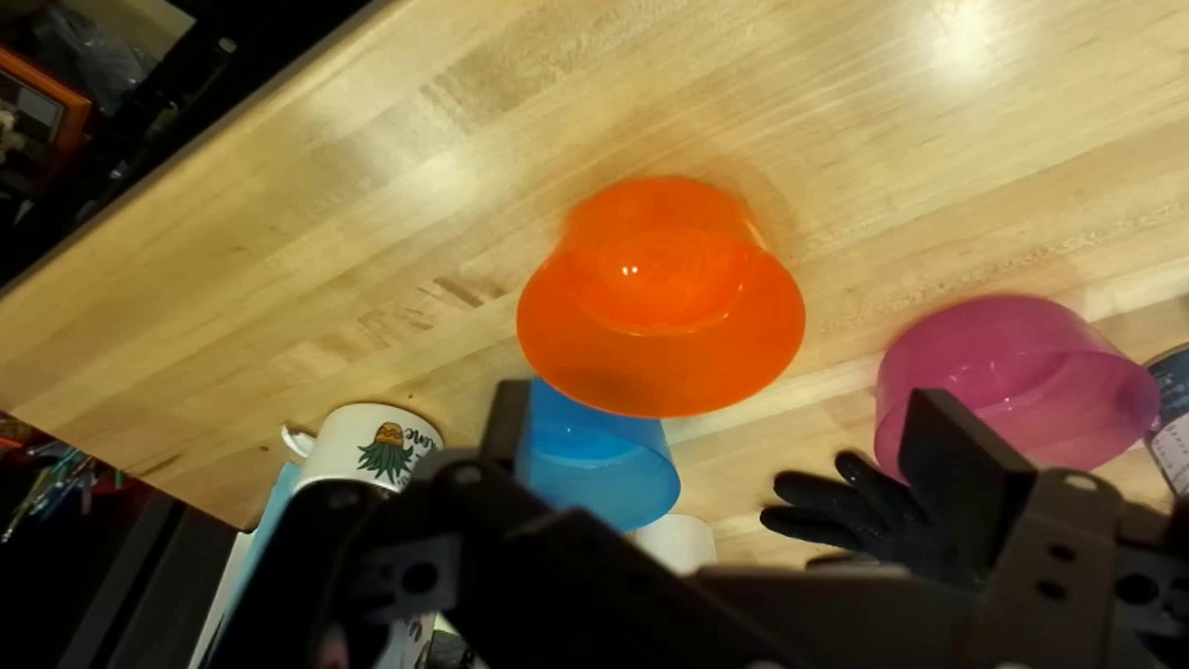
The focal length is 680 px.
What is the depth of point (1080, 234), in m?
0.29
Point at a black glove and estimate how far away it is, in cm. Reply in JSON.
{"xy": [865, 517], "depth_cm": 44.6}
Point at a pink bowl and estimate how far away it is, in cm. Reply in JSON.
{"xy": [1005, 349], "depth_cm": 28.7}
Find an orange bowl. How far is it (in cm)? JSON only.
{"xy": [662, 309], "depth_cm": 33.6}
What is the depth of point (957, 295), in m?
0.32
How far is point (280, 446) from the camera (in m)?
0.46
